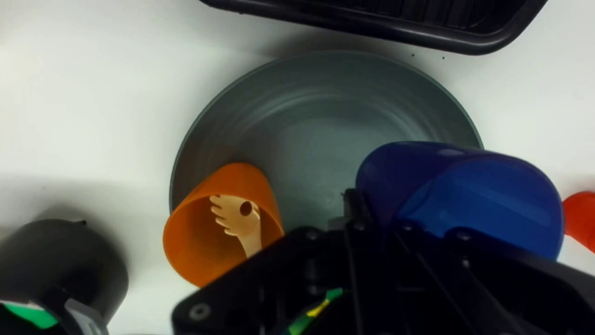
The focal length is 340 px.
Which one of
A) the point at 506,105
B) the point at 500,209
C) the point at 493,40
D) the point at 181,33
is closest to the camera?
the point at 500,209

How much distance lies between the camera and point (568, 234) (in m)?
0.310

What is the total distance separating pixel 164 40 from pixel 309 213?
187mm

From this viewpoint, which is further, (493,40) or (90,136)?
(90,136)

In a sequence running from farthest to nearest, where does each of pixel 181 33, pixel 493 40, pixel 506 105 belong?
pixel 506 105 > pixel 181 33 > pixel 493 40

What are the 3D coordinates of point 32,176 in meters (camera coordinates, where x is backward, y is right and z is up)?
(-0.298, -0.233, -0.007)

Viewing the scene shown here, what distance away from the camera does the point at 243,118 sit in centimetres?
27.3

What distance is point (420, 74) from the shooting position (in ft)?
0.760

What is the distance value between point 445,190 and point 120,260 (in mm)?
297

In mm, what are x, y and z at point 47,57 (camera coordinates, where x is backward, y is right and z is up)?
(-260, -191, 84)

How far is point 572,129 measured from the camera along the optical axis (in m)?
0.292

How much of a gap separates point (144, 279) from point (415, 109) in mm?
306

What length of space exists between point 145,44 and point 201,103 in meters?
0.059

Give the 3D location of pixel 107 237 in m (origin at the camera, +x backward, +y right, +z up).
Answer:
(-0.326, -0.183, -0.066)

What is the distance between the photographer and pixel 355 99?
27.1cm

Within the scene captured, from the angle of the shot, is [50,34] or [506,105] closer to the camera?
[50,34]

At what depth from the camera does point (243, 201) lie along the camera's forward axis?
293 millimetres

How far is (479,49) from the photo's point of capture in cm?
23.6

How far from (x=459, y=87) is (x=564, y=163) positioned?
4.99 inches

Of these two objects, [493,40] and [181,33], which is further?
[181,33]

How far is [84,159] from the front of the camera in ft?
0.962

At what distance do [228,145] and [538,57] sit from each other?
256 millimetres

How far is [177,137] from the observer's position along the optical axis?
0.287 meters
